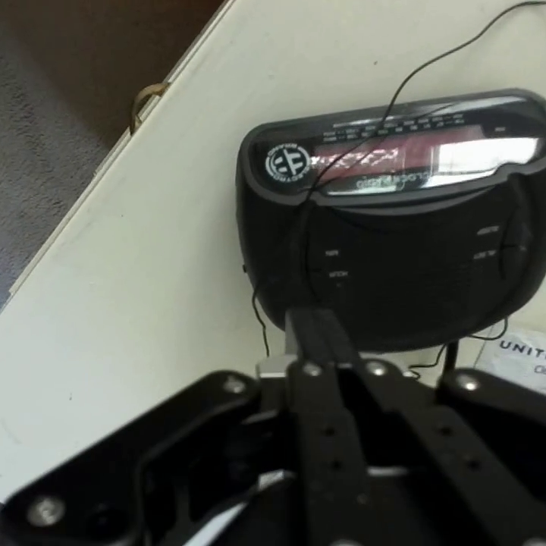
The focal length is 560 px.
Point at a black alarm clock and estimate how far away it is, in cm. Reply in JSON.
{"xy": [403, 227], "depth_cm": 22.4}
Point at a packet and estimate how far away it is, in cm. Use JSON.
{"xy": [538, 361], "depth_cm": 31.2}
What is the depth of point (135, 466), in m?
0.095
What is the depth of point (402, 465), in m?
0.102
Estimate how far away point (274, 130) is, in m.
0.240
